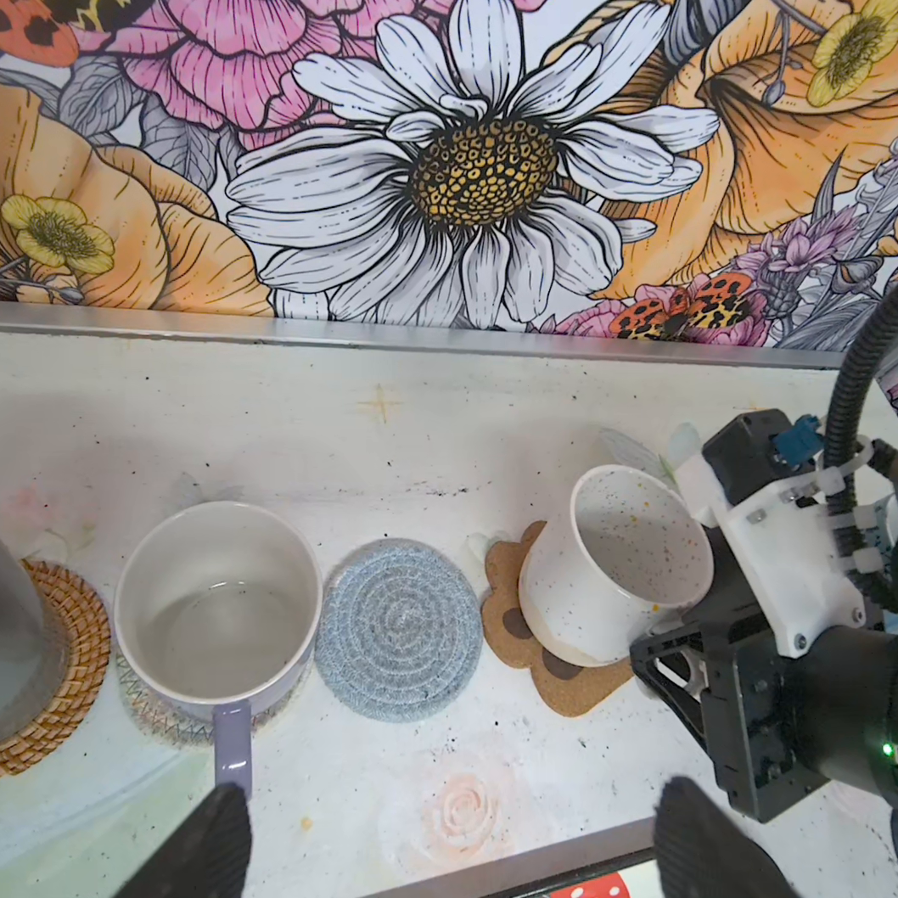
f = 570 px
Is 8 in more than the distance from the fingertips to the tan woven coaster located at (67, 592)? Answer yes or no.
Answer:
No
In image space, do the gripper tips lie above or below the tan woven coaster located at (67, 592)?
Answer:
Below
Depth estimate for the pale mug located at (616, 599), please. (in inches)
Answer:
11.5 in
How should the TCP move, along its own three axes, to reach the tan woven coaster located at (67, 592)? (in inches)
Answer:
8.5 in left, 4.1 in down, 8.0 in forward
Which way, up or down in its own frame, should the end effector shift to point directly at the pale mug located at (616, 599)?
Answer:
Down
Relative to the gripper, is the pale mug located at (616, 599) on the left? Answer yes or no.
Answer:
No
